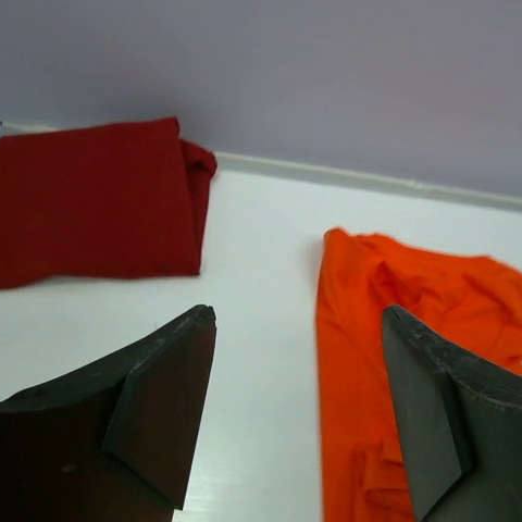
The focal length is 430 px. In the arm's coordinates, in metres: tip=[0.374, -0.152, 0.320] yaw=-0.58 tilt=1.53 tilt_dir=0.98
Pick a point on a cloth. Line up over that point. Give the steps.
Cloth: at (473, 299)
Where the gripper would land: (250, 479)
Gap right in the image ~ 0.256 m
Gap up in the image ~ 0.205 m
Image right, in the arm's axes = (cos(yaw), sin(yaw)) = (cos(-0.58), sin(-0.58)) = (0.836, -0.548)
Image up, in the arm's axes = (-sin(yaw), cos(yaw)) = (0.548, 0.836)
Move = gap right * image right + gap up * image up = 0.256 * (0.836, -0.548) + 0.205 * (0.548, 0.836) = (0.326, 0.031) m
New position = tip + move = (0.374, -0.152) + (0.326, 0.031) = (0.700, -0.121) m
Length of the move = sqrt(0.326**2 + 0.031**2) = 0.327 m
Lined up already (within 0.02 m)? 0.327 >= 0.02, so no
